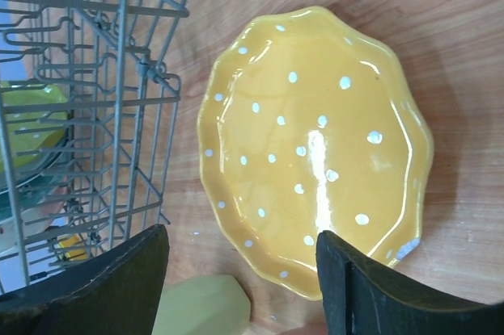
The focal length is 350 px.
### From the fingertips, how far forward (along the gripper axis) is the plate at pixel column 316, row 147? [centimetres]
That'd be 9.1 centimetres.

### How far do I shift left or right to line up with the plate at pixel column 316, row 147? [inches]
It's 1.9 inches to the right.

